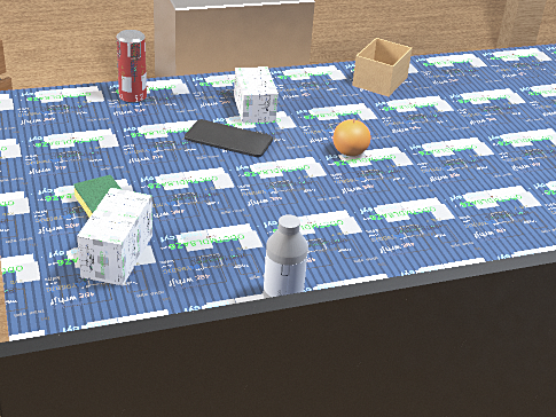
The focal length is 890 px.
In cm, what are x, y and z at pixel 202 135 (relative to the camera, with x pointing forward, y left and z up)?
(163.3, 13.9, 13.3)

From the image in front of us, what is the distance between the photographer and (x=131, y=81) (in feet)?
5.570

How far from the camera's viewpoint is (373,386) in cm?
103.8

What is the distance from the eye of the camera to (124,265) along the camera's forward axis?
1.285 m

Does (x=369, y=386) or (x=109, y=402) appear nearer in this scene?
(x=109, y=402)

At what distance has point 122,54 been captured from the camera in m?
1.668

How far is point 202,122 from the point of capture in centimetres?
167.3

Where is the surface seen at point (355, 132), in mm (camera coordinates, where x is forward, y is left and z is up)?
(1582, -139, 136)

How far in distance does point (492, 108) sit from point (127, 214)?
85.3 centimetres

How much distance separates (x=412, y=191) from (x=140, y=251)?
0.490 meters

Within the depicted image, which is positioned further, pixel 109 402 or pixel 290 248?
pixel 290 248

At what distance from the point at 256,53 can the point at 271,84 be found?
1.152 meters

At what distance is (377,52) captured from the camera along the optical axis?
6.222 feet

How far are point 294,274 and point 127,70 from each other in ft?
2.101

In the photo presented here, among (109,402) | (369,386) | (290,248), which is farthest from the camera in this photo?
(290,248)

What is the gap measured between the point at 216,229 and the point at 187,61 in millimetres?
1441

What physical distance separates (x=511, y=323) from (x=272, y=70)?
97.8 cm

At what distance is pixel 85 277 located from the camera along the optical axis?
1305 mm

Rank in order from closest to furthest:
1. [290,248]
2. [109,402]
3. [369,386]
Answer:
[109,402] < [369,386] < [290,248]

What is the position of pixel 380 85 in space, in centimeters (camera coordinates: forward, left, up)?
(181.4, -20.9, 25.2)

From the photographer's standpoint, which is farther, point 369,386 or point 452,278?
point 369,386

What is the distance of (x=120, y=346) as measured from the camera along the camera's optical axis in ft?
2.882

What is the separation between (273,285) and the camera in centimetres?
126.1
